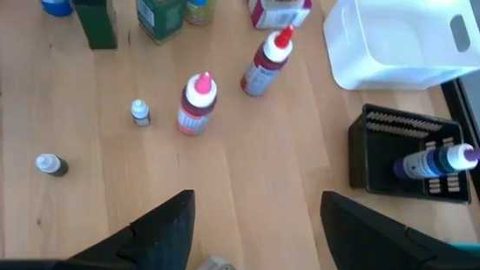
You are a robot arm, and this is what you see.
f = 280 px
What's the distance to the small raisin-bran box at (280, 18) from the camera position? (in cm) In this image, the depth of the small raisin-bran box is roughly 38.7 cm.
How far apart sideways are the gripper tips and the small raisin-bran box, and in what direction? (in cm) To be in line with the small raisin-bran box, the fingertips should slide 5.0 cm right.
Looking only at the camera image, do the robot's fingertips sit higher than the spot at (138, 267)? Yes.
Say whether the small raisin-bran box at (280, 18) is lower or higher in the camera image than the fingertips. The small raisin-bran box at (280, 18) is higher in the camera image.
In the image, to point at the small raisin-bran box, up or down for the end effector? In this camera frame, the fingers aim at the small raisin-bran box once they move up.
